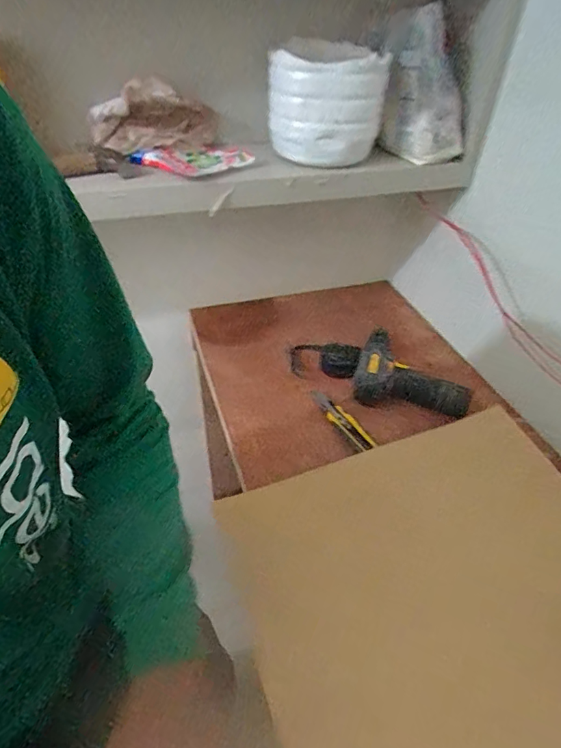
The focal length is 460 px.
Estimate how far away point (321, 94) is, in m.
0.62
